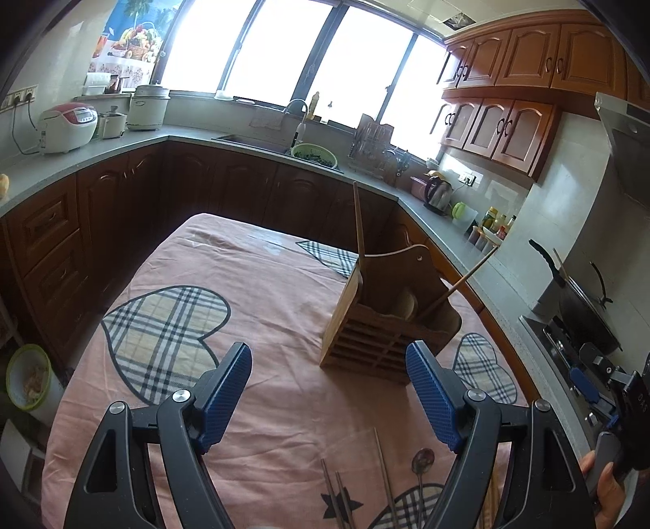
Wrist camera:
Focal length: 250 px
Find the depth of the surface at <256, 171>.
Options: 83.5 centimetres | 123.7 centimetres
123.7 centimetres
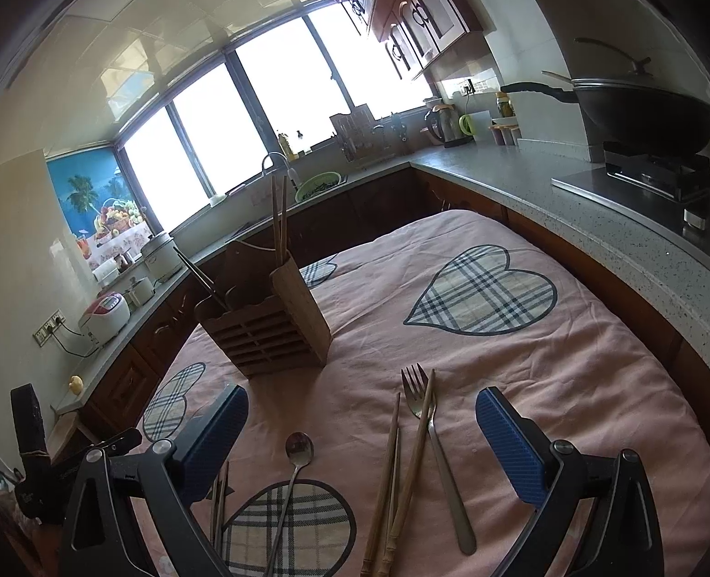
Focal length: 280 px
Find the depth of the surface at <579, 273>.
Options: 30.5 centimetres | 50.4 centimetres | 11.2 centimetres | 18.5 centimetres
30.5 centimetres
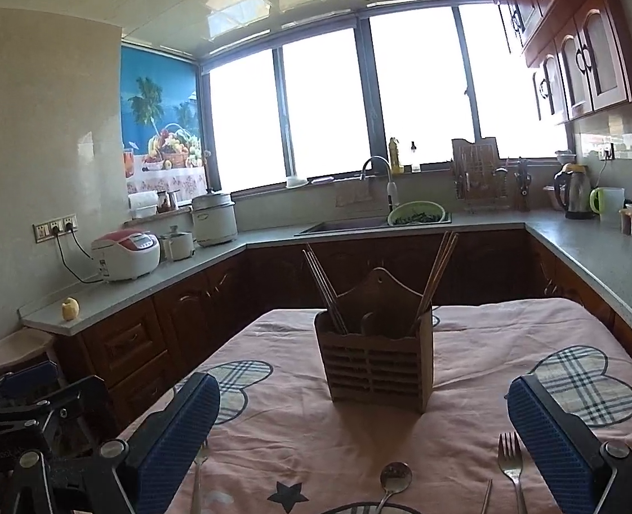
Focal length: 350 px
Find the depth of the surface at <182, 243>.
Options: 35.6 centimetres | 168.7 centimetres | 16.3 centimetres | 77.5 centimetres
168.7 centimetres
